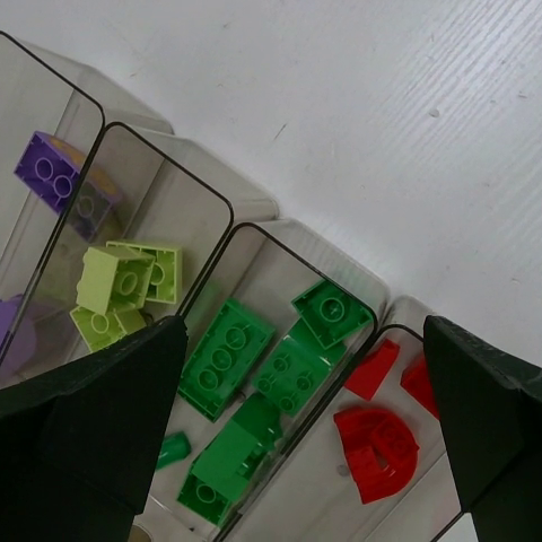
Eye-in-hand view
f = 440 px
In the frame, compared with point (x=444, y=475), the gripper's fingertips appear higher.
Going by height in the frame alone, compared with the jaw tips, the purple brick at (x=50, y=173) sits higher.
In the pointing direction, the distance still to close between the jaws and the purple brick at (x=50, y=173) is 5.2in.
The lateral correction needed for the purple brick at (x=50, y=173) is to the left.
